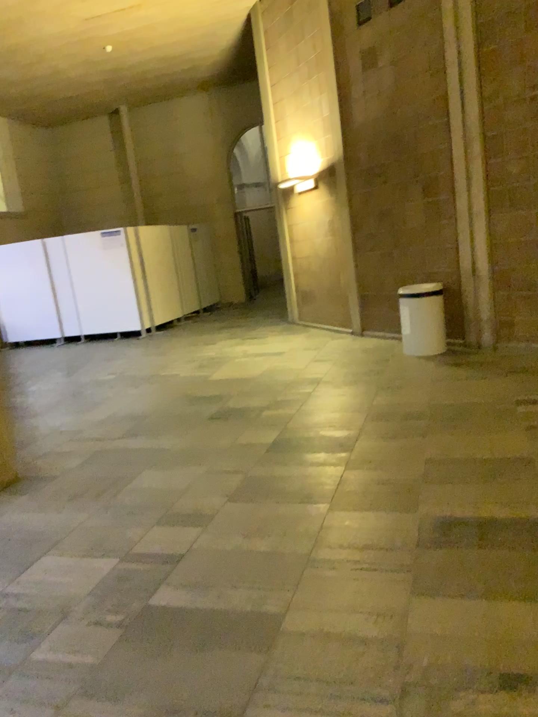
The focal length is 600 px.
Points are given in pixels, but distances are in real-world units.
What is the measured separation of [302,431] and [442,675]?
8.44 ft

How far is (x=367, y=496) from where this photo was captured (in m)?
3.20

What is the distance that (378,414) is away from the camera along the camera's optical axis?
4.55 meters

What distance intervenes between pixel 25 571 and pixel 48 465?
1505 millimetres

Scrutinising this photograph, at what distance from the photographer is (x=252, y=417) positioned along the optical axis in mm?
4863

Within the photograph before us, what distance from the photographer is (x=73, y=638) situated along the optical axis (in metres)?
2.29

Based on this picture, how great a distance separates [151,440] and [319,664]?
2.85 m

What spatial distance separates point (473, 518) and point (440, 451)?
3.00ft

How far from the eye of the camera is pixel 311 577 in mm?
2496

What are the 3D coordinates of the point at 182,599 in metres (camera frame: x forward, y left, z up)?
(2.46, 0.35, -1.02)

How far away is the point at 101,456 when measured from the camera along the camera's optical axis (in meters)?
4.35

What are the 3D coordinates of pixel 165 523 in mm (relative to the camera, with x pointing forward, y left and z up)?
(3166, 542, -918)

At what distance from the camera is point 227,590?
248 centimetres

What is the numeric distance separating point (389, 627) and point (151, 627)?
2.96 ft

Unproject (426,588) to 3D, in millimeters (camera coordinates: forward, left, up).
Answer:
(2311, -612, -919)

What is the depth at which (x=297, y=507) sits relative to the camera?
10.4 ft

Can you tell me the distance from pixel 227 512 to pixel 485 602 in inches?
56.8

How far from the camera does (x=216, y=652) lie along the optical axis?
211 centimetres
